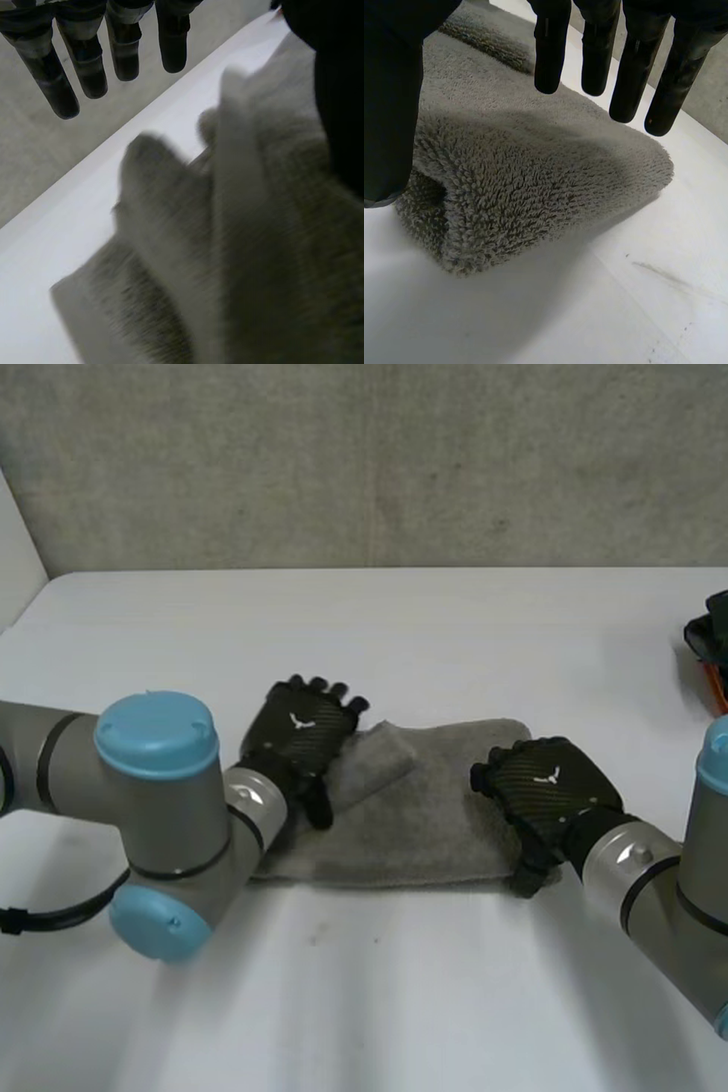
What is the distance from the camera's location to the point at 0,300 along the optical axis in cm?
25.8

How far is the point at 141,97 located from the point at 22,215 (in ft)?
1.14

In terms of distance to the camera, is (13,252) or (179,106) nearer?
(13,252)

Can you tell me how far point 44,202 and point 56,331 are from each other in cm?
34.1

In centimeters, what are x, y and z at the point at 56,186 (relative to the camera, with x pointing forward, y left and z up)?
(54.4, 23.1, -0.8)

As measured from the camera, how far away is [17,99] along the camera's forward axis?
53.1 centimetres

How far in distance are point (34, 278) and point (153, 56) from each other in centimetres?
56.7

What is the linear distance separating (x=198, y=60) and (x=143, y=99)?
195 mm

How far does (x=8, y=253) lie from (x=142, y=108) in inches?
16.43

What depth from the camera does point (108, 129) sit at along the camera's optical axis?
62.9 centimetres

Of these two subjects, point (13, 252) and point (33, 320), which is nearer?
point (33, 320)

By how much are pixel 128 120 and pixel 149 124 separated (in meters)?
0.17

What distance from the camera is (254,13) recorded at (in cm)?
85.4

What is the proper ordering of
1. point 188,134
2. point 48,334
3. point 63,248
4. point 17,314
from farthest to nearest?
point 188,134 → point 63,248 → point 17,314 → point 48,334

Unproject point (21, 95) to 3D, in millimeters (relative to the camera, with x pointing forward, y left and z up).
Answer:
(535, 289, 155)

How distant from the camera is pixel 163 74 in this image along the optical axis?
27.37 inches

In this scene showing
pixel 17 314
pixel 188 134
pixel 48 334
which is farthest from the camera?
pixel 188 134

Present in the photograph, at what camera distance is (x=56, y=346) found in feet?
0.54

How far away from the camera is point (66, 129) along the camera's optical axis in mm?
582

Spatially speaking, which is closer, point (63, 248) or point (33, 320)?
point (33, 320)

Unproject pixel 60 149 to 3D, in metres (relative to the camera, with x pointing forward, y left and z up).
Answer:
(0.577, 0.236, 0.064)

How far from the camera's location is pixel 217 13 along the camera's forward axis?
2.557ft

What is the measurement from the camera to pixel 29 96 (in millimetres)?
542
